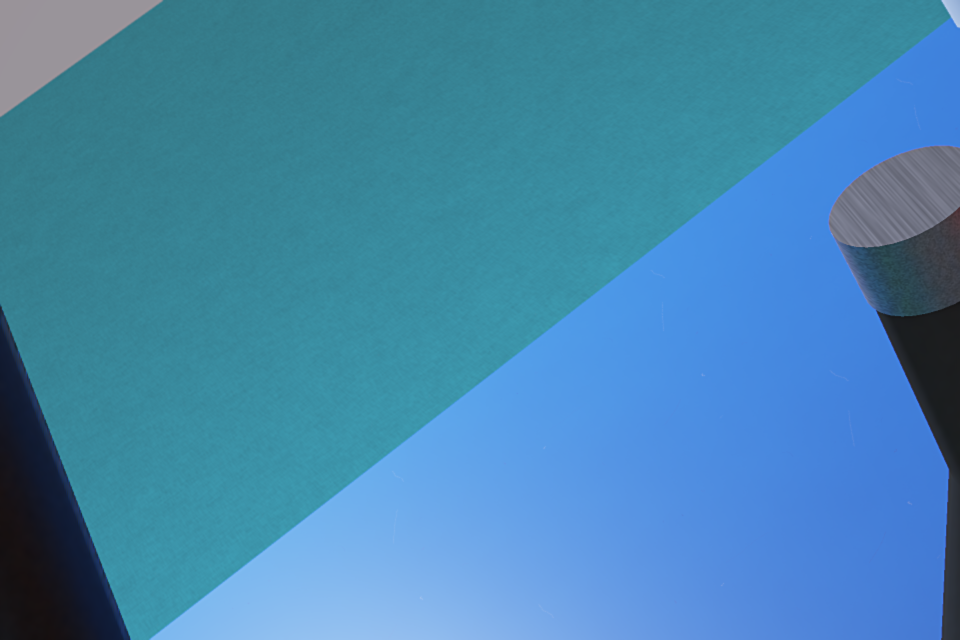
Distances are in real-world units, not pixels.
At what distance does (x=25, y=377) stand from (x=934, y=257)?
0.19m

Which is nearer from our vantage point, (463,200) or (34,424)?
(34,424)

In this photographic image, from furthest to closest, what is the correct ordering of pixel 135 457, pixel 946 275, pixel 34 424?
pixel 135 457 → pixel 34 424 → pixel 946 275

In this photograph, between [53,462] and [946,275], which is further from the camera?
[53,462]

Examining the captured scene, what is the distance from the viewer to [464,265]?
127.07 inches

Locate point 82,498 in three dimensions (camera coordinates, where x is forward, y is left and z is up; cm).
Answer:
(324.6, 57.0, -25.6)

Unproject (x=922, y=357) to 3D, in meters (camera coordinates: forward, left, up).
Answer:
(0.430, -0.084, -0.007)

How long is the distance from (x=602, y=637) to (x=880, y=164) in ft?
1.51

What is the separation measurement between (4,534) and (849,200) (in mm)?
179

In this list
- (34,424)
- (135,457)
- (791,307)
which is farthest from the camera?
(135,457)

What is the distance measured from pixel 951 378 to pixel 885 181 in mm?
40

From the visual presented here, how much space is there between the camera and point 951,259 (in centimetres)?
41.5

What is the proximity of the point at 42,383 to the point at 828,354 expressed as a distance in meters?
2.81

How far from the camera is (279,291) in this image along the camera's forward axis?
345.7 centimetres

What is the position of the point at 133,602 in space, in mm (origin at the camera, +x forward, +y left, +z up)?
(2950, 452, -368)

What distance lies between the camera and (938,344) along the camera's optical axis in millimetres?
426

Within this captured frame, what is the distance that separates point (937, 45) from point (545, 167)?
7.377 feet

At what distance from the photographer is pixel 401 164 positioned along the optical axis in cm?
359.8

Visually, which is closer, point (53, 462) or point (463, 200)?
point (53, 462)

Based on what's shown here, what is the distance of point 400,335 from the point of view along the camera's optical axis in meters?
3.16

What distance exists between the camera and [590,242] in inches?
122.03

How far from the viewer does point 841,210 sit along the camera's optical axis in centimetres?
43.0

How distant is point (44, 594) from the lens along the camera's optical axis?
45.9cm
